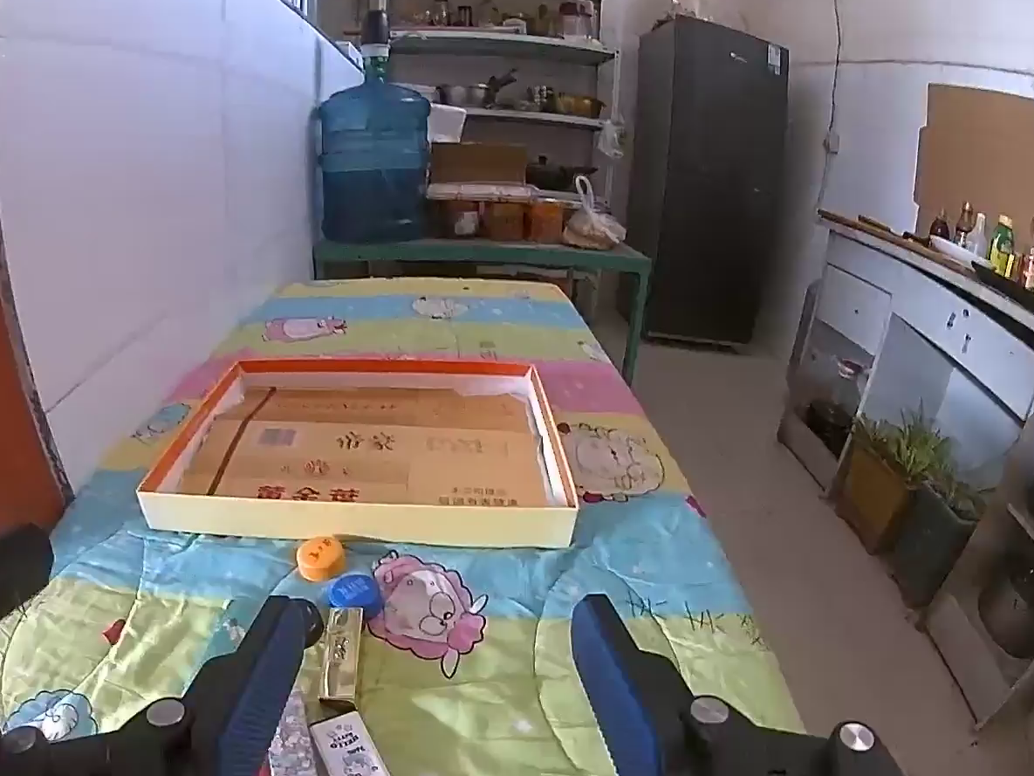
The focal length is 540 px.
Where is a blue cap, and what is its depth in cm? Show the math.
Location: (354, 591)
Opposite edges: (329, 584), (384, 602)
Span in the image = sqrt((384 - 329)^2 + (602 - 584)^2) = 58 px
True span ≈ 3.4 cm
Distance = focal length * true span / span in the image = 540 * 3.4 / 58 = 31.7 cm
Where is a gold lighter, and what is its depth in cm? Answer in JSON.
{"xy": [342, 655], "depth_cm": 25.3}
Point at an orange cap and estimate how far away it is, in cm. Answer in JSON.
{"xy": [321, 558], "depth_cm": 31.8}
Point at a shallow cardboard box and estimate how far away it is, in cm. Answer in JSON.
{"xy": [359, 523], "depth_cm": 33.6}
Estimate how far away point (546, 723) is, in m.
0.239
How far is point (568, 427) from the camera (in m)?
0.484
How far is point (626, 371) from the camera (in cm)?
136.5
